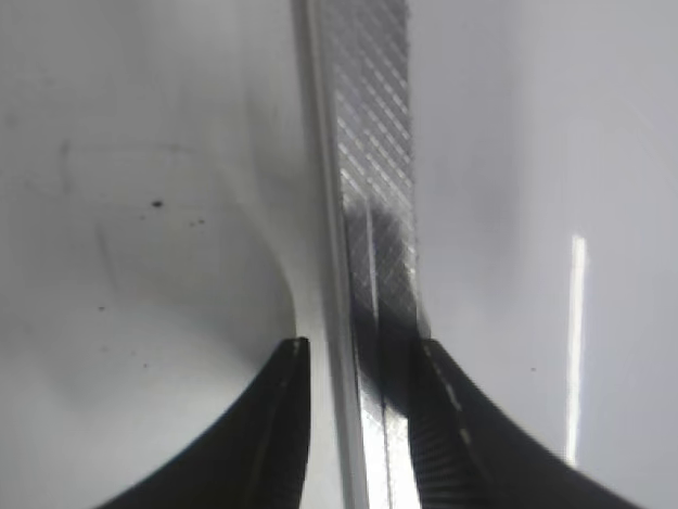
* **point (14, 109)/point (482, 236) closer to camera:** point (14, 109)
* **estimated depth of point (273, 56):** 11.0 centimeters
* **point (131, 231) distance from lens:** 11.6 centimeters
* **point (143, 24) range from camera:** 10.4 centimeters
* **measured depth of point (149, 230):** 11.7 centimeters
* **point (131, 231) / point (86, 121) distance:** 2.4 centimeters
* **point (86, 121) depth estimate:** 10.7 centimeters
